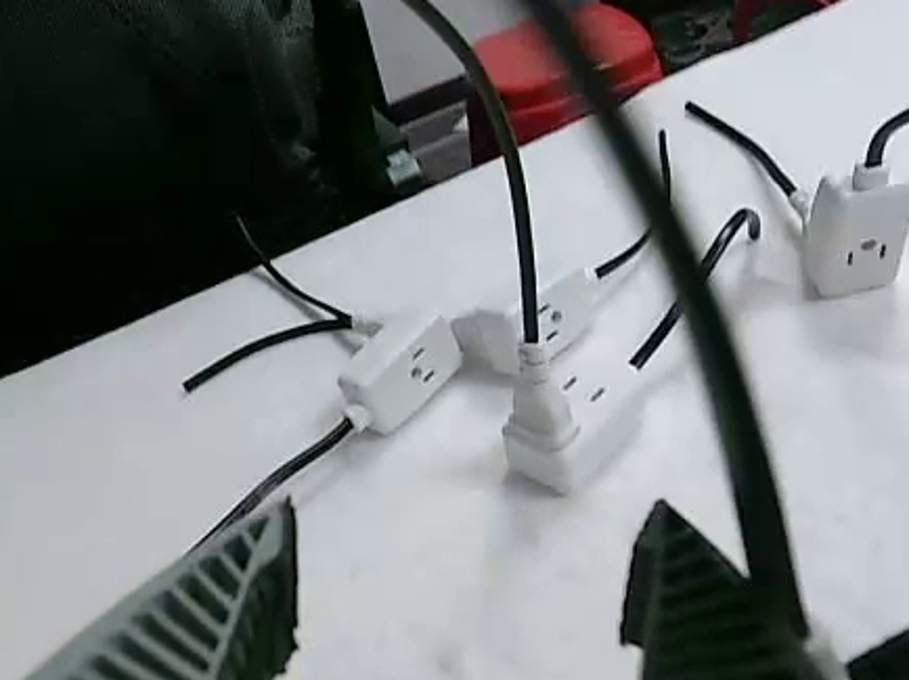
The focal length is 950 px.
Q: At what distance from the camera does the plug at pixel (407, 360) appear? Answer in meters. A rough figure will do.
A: roughly 0.32 m
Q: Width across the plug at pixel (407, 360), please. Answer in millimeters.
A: roughly 29 mm
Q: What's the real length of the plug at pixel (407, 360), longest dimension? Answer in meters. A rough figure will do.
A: roughly 0.05 m
